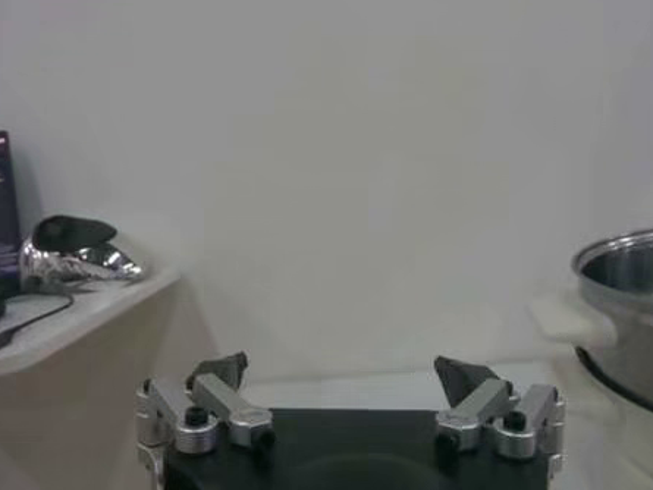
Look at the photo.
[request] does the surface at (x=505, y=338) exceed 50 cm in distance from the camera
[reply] Yes
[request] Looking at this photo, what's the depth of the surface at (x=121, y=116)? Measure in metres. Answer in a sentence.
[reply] In camera coordinates, the surface at (x=121, y=116) has a depth of 0.771 m.
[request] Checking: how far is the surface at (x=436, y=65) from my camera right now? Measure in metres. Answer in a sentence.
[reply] The camera sees the surface at (x=436, y=65) at a depth of 0.677 m.
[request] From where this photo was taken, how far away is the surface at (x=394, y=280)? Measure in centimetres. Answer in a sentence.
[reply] From the viewpoint of this photo, the surface at (x=394, y=280) is 73.6 cm away.
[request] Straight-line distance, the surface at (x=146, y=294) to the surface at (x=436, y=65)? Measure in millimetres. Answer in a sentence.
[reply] Measured point to point, the surface at (x=146, y=294) and the surface at (x=436, y=65) are 521 mm apart.
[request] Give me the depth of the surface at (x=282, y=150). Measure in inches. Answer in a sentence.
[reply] Looking through the camera, the surface at (x=282, y=150) is about 28.9 in away.
